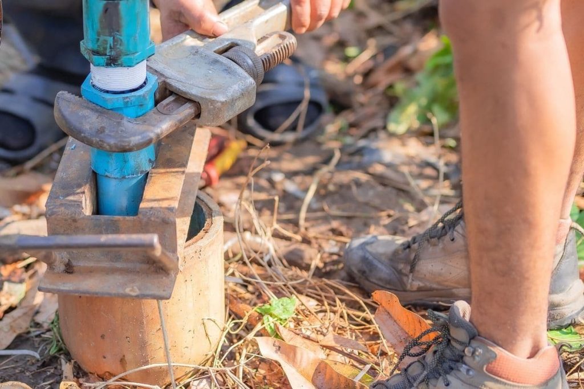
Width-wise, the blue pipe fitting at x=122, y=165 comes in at 0.2 ft.
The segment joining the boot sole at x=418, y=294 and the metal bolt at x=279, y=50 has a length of 1.2 ft.
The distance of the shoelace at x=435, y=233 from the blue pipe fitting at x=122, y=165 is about 1.4 ft.
